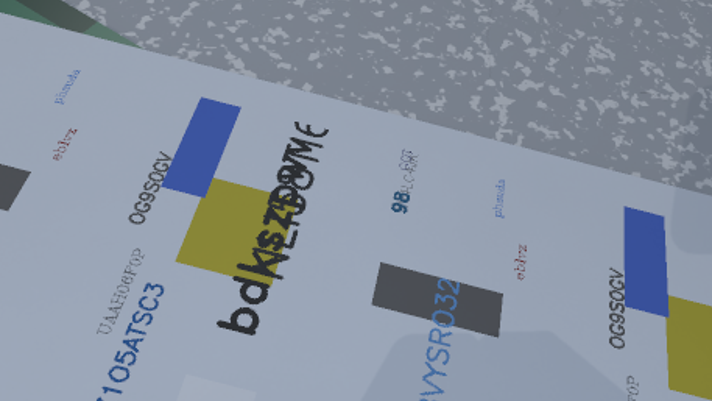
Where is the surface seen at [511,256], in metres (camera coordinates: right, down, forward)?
(0.031, 0.011, 0.142)

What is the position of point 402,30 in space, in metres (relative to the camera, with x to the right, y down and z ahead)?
(0.012, -0.042, 0.175)

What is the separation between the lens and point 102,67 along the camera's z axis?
0.153m

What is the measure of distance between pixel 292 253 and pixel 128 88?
0.053 meters

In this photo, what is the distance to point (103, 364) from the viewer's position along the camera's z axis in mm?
118

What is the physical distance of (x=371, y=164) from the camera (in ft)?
0.489

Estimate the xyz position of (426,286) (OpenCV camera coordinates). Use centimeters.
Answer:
(1.3, 1.7, 13.5)

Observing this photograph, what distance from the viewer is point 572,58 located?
0.179 meters

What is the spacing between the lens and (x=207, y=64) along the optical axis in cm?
16.0

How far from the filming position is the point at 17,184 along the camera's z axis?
0.440ft

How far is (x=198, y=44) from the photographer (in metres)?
0.163

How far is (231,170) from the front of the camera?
0.143 metres

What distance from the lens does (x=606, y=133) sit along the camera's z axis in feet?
0.545
